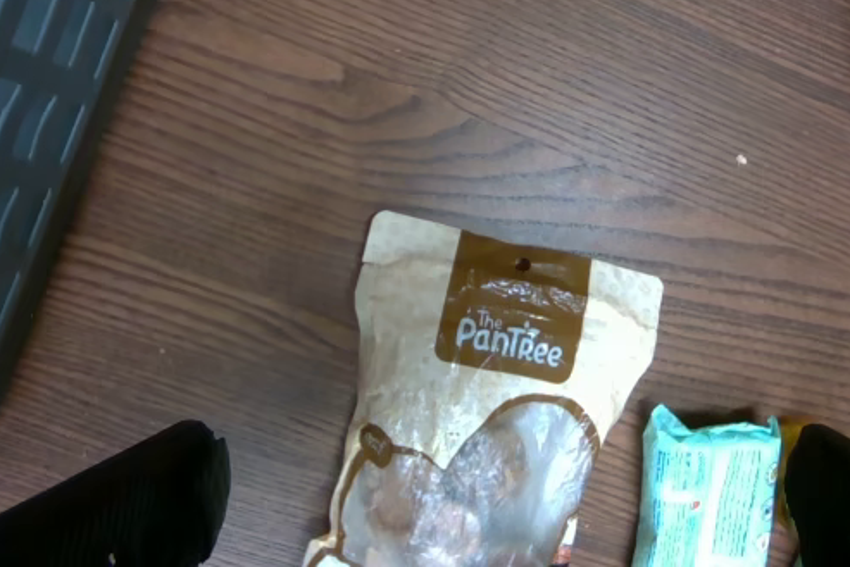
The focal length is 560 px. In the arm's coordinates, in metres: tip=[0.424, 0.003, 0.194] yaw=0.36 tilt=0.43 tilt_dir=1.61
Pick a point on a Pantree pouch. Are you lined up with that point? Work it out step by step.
Pantree pouch: pixel (509, 328)
Going straight down, the gripper lands at: (435, 311)
Gap right in the image ≈ 0.035 m
Gap up in the image ≈ -0.008 m
Image right, in the arm's axes = (cos(yaw), sin(yaw)) = (cos(0.36), sin(0.36)) = (0.936, 0.352)
Image up, in the arm's axes = (-sin(yaw), cos(yaw)) = (-0.352, 0.936)
Move = gap right × image right + gap up × image up = 0.035 × (0.936, 0.352) + (-0.008) × (-0.352, 0.936) = (0.036, 0.005) m
New position = tip + move = (0.424, 0.003) + (0.036, 0.005) = (0.460, 0.008) m
Length of the move = √(0.036² + 0.005²) = 0.036 m
Lined up (within 0.02 m)? 0.036 ≥ 0.02, so no
